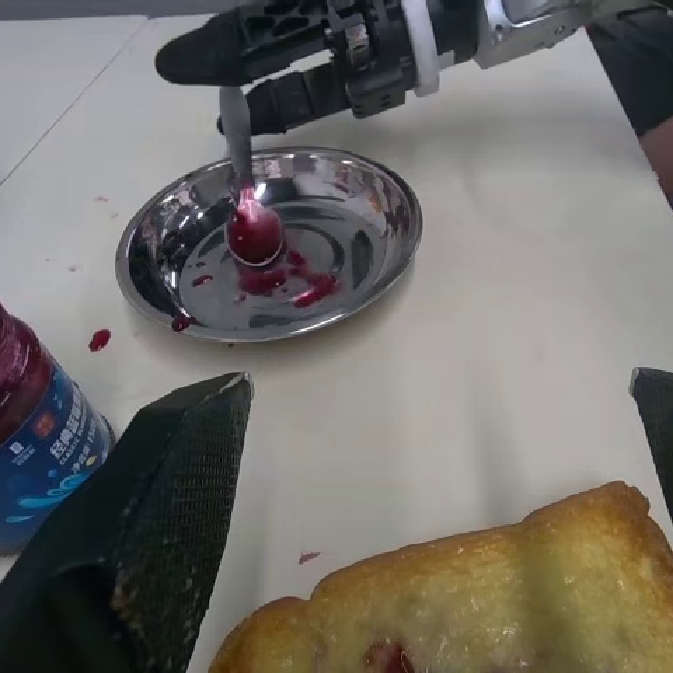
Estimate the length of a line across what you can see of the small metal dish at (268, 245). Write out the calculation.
True span ≈ 13.8 cm
Edges: (118, 281), (419, 209)
Apparent span = √((419 − 118)² + (281 − 209)²) = 309 px
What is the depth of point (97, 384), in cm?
23.4
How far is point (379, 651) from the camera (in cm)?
14.5
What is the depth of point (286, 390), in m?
0.225
